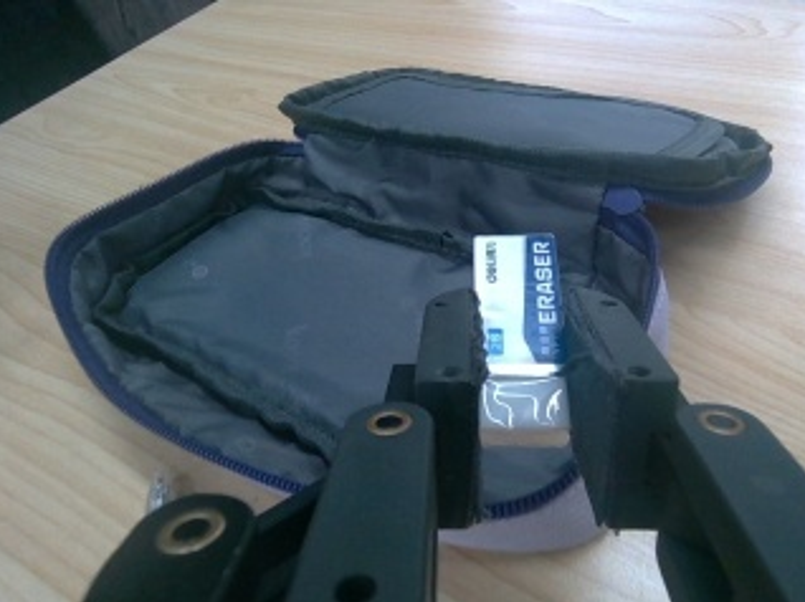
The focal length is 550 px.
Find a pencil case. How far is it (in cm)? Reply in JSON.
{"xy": [241, 284], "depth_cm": 22.9}
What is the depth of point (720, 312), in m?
0.197
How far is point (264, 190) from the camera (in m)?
0.263
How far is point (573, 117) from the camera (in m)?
0.234
